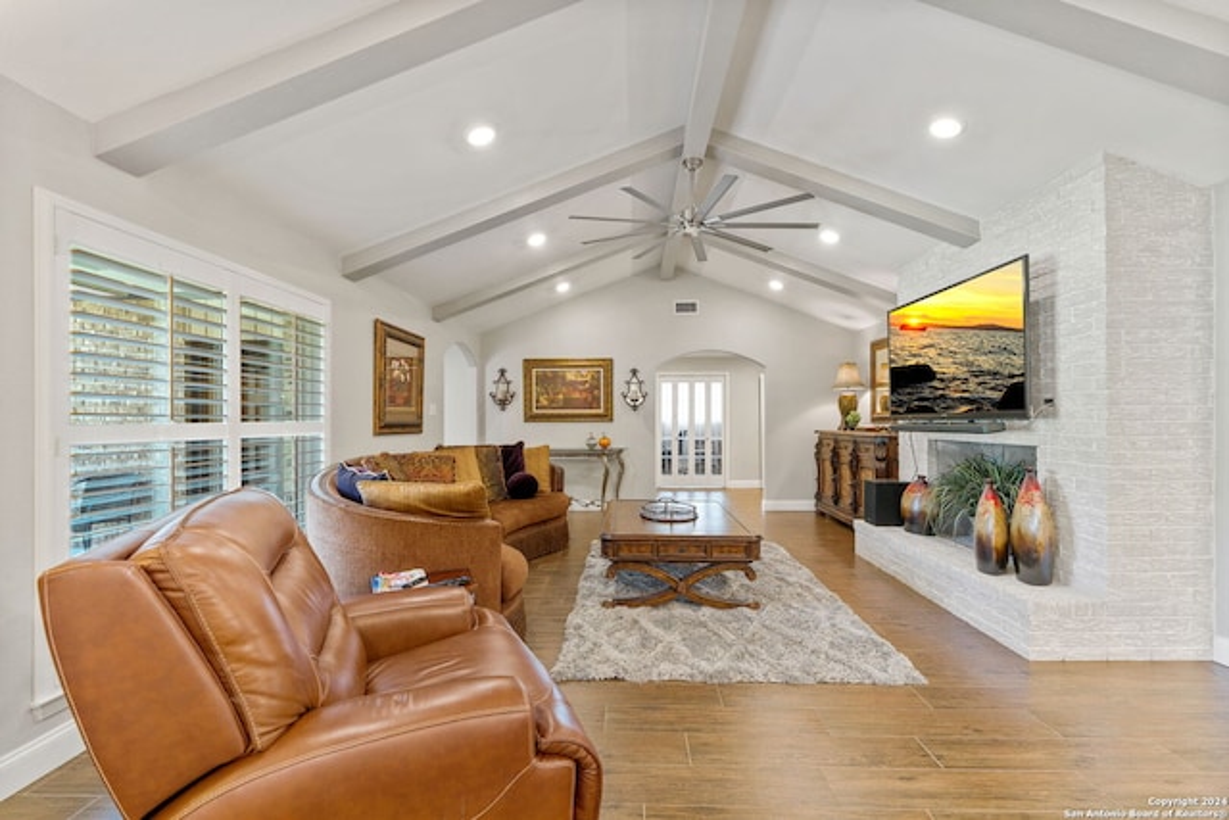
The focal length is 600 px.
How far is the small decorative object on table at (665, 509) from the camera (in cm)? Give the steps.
Endpoints: (640, 510), (697, 513)
Real size ≈ 38.9 cm
Size in pixels = √((697 − 640)² + (513 − 510)²) = 57 px
Depth = focal length × real size ÷ size in pixels = 600 × 38.9 ÷ 57 = 409.5 cm
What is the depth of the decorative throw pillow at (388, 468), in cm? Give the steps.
Endpoints: (361, 462), (407, 472)
Real size ≈ 31.8 cm
Size in pixels = √((407 − 361)² + (472 − 462)²) = 47 px
Depth = focal length × real size ÷ size in pixels = 600 × 31.8 ÷ 47 = 406.0 cm
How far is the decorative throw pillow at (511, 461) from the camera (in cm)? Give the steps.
Endpoints: (501, 445), (506, 481)
Real size ≈ 32.9 cm
Size in pixels = √((506 − 501)² + (481 − 445)²) = 36 px
Depth = focal length × real size ÷ size in pixels = 600 × 32.9 ÷ 36 = 548.3 cm
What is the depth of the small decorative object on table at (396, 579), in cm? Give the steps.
Endpoints: (370, 584), (428, 577)
Real size ≈ 25.1 cm
Size in pixels = √((428 − 370)² + (584 − 577)²) = 58 px
Depth = focal length × real size ÷ size in pixels = 600 × 25.1 ÷ 58 = 259.7 cm
